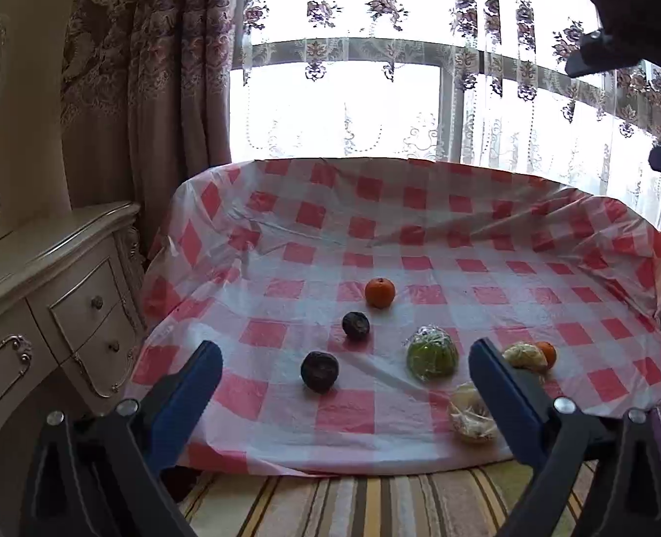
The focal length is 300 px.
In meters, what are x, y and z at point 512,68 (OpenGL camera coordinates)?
(0.508, 0.565, -0.598)

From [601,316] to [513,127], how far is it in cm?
56.8

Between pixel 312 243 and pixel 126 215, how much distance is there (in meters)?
0.427

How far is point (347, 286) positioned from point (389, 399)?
0.226 metres

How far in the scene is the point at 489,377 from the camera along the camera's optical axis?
8.8 centimetres

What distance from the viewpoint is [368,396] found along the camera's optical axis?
293 mm

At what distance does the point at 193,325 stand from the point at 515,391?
35.8cm

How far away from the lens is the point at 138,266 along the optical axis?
636mm

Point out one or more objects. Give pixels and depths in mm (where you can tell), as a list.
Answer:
- orange (380,293): 422 mm
- wrapped green fruit (432,353): 305 mm
- yellowish wrapped fruit (525,356): 256 mm
- pale wrapped fruit (471,414): 228 mm
- cream dresser (53,289)
- striped rug (348,515): 171 mm

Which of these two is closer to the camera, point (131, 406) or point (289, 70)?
point (131, 406)

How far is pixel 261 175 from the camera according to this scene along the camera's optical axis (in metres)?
0.666

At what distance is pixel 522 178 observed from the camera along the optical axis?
645 millimetres

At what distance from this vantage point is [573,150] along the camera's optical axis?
25.50 inches

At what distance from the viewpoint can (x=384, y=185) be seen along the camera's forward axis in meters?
0.688

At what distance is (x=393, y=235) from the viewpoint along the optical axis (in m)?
0.638

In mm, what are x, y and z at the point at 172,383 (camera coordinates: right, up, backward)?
(-50, -36, -80)

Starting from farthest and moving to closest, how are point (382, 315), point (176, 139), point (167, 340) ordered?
1. point (176, 139)
2. point (382, 315)
3. point (167, 340)

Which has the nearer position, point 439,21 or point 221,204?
point 221,204
